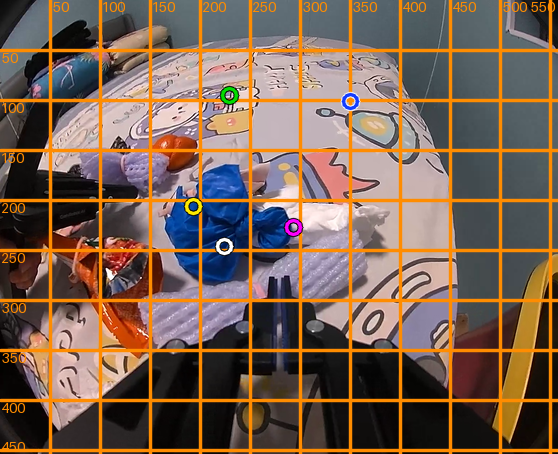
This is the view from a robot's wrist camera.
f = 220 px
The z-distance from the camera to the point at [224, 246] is 13.6 cm.
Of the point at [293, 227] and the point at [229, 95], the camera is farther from the point at [229, 95].
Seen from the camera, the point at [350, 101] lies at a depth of 33.6 cm.
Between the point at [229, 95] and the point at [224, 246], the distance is 35.8 cm.
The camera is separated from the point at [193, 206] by 13.4 cm.
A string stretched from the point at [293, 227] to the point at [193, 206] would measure 6.6 cm.
